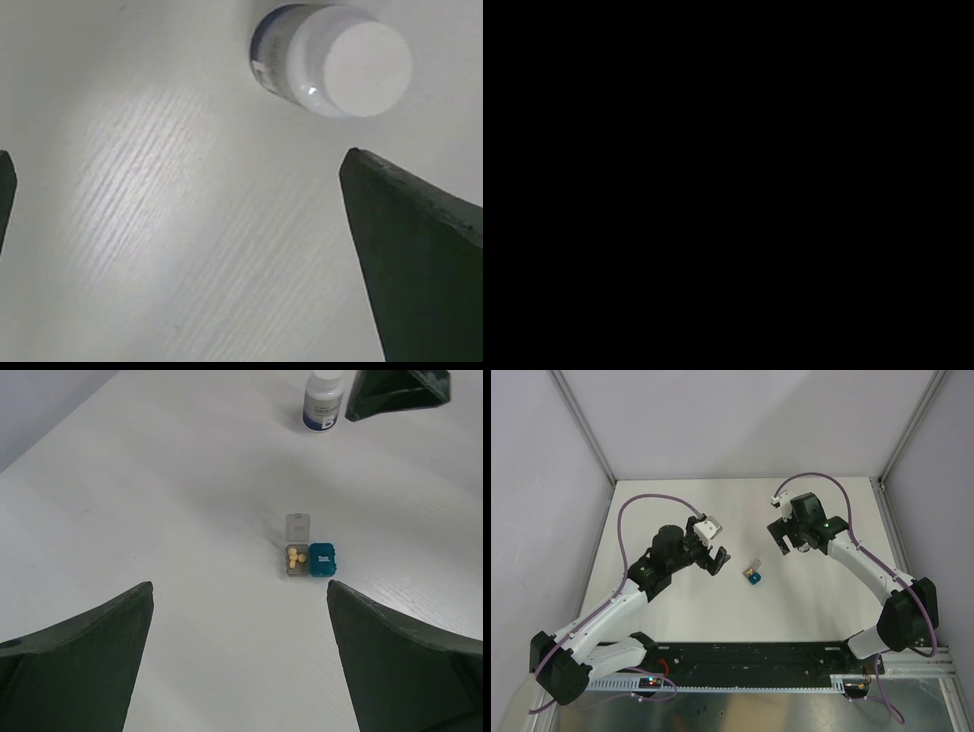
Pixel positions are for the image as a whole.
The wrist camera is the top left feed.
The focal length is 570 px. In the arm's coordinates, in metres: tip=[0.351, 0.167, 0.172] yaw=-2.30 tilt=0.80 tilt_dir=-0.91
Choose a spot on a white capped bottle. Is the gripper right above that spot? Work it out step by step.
White capped bottle: pixel (336, 62)
Spot straight below the gripper: (128, 98)
Gap right in the picture ≈ 0.074 m
Gap up in the picture ≈ 0.022 m
Picture right, in the arm's axes = (cos(yaw), sin(yaw)) = (cos(-2.30), sin(-2.30)) = (-0.666, -0.746)
Picture up, in the arm's axes = (-sin(yaw), cos(yaw)) = (0.746, -0.666)
Move = gap right × picture right + gap up × picture up = 0.074 × (-0.666, -0.746) + 0.022 × (0.746, -0.666) = (-0.033, -0.070) m
New position = tip + move = (0.351, 0.167) + (-0.033, -0.070) = (0.318, 0.097) m
Distance to move = √((-0.033)² + (-0.070)²) = 0.077 m
Lined up (within 0.02 m)? 0.077 ≥ 0.02, so no
